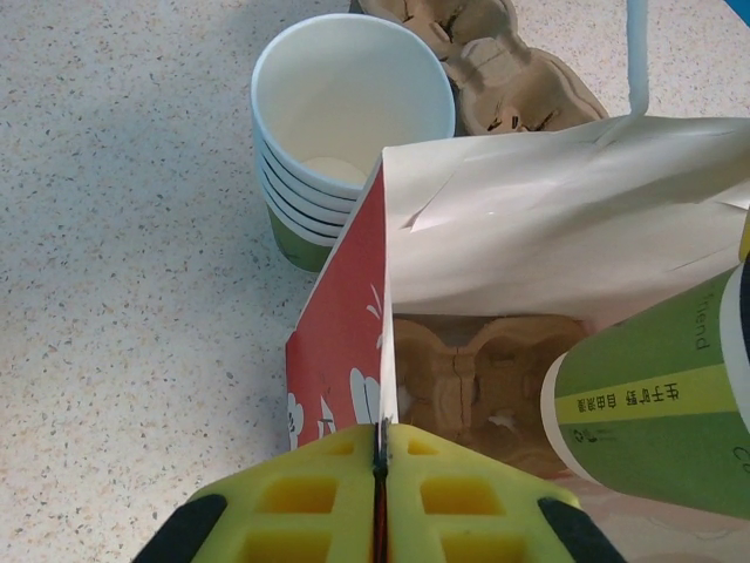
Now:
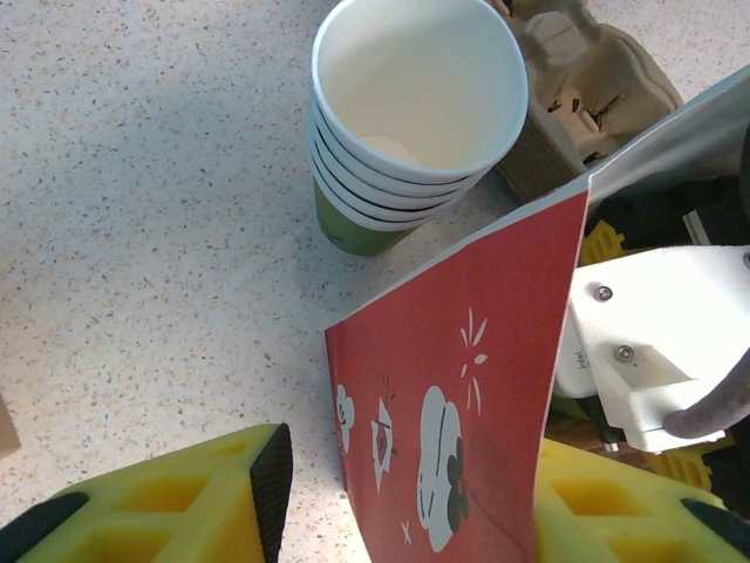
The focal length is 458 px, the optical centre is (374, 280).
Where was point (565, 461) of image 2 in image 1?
on the gripper
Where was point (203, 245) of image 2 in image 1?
[162, 269]
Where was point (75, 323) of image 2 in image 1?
[32, 352]
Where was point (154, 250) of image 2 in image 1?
[112, 276]
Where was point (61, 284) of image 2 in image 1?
[17, 314]
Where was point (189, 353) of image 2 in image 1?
[150, 376]
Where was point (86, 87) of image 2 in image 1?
[39, 118]
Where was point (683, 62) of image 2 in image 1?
[615, 80]
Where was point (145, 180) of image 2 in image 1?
[102, 207]
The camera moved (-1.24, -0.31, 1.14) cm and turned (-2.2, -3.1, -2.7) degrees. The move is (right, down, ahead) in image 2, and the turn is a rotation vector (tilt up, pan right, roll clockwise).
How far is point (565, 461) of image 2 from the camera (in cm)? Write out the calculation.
In image 1: it moves with the camera, so can't triangulate
Depth by eye ≈ 7.2 cm
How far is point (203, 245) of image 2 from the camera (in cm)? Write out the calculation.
In image 1: (162, 269)
Lens distortion: small
Without the rotation = (162, 269) rotated by (2.2, 3.1, 2.7) degrees = (192, 243)
Parallax in x = 192 - 203 = -11 px
Pixels from centre = 192 - 374 = -182 px
Depth = (focal length · move right - pixels from centre · move ahead) / parallax = (458 · (-1.24) - (-182) · 1.14) / (-11) = (-567.92 - (-207.48)) / (-11) = -360.44 / (-11) = 32.8 cm
